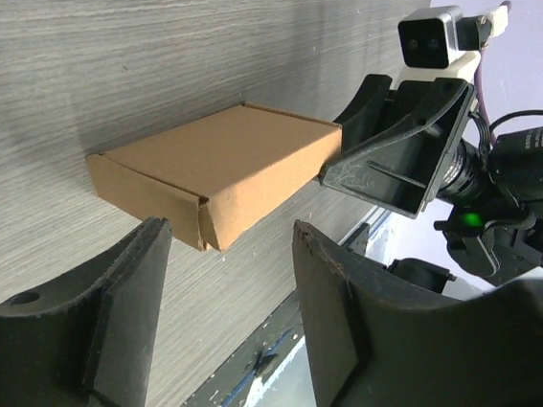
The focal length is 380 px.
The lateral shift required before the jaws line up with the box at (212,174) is 0.008 meters to the left.
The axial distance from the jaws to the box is 0.034 meters.
